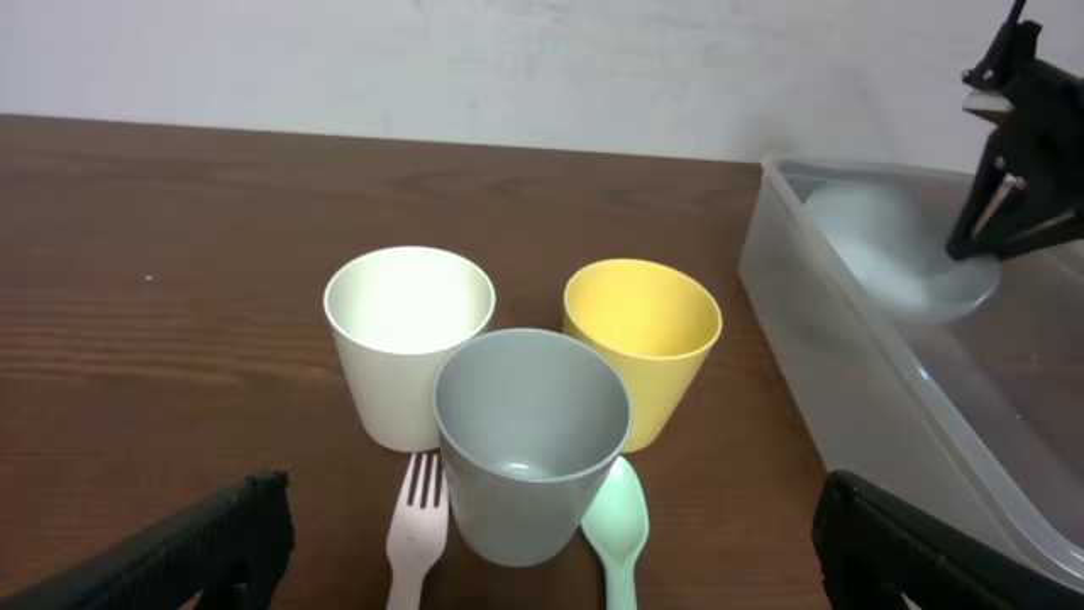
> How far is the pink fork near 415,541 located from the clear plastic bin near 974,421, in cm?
The clear plastic bin near 974,421 lies at a distance from the pink fork near 415,541 of about 35.2 centimetres.
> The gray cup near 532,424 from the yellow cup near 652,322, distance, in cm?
Straight-line distance, the gray cup near 532,424 to the yellow cup near 652,322: 8.9 centimetres.
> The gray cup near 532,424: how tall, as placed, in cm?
As it sits, the gray cup near 532,424 is 8.0 centimetres tall.
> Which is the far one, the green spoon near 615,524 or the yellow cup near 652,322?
Comparing how far the green spoon near 615,524 and the yellow cup near 652,322 are from the camera, the farther is the yellow cup.
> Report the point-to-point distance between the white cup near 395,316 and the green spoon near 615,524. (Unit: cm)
The Euclidean distance from the white cup near 395,316 to the green spoon near 615,524 measures 15.1 centimetres.
